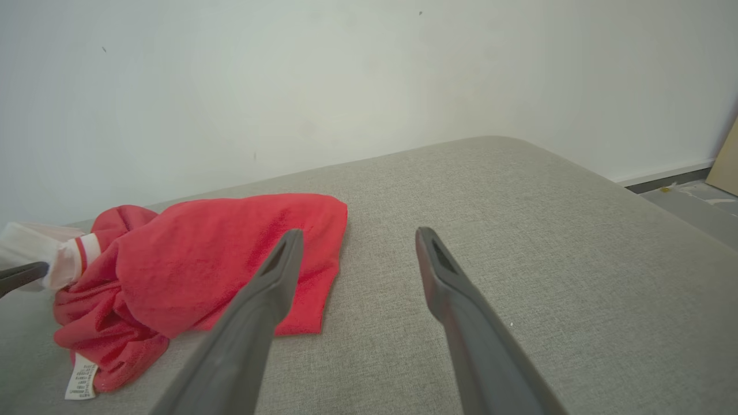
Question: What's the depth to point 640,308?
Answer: Estimated at 17.9 centimetres.

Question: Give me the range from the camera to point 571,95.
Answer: I'd estimate 60.4 centimetres.

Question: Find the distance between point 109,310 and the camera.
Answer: Point 109,310 sits about 18.2 centimetres away.

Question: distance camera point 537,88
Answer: Approximately 59.1 centimetres.

